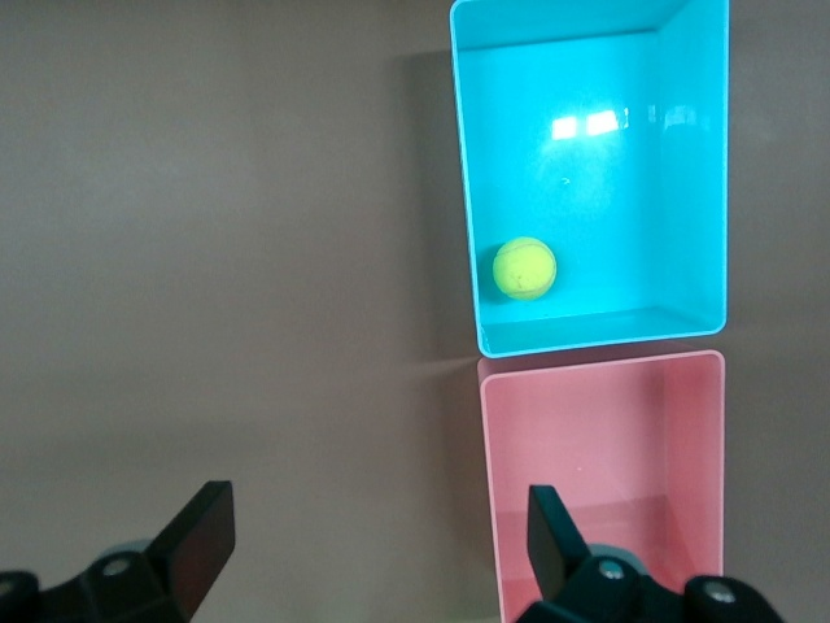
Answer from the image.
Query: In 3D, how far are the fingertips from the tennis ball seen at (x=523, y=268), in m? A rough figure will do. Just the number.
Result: 0.38
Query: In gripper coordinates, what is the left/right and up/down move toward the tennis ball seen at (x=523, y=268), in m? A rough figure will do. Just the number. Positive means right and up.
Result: [0.12, 0.07]
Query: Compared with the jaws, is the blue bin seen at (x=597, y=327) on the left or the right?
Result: right
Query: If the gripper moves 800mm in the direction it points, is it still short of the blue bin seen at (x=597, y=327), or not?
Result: No.
